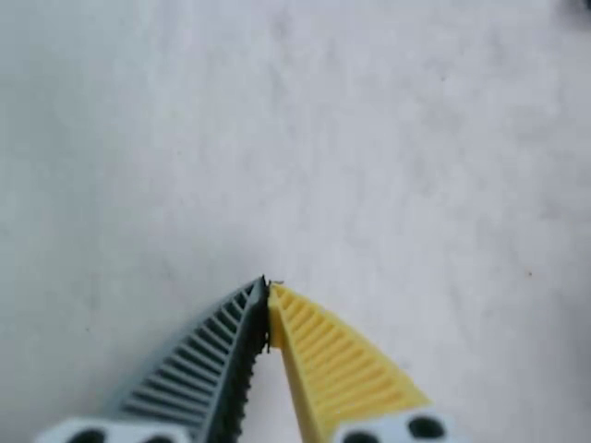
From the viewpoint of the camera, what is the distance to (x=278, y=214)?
15.1cm

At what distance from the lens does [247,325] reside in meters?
0.107

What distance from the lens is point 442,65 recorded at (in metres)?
0.159

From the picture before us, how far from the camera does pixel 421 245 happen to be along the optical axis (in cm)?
14.7

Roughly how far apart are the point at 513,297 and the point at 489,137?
58 mm

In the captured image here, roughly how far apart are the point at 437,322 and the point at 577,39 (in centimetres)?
12.2

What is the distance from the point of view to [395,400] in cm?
8.4

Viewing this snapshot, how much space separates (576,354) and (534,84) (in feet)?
0.321

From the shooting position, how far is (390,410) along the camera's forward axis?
81 mm

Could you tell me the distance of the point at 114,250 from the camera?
15.0 centimetres

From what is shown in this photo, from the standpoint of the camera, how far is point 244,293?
120mm

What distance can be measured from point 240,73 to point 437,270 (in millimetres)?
104

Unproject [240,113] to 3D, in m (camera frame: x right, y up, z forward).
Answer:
(-0.021, 0.042, 0.158)

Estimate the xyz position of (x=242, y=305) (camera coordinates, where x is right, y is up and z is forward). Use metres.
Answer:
(-0.016, -0.023, 0.119)

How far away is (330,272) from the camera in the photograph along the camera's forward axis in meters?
0.147

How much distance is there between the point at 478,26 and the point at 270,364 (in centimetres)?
14.9

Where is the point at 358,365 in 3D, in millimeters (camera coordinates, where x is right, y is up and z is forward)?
(14, -32, 94)

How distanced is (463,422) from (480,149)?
95 millimetres
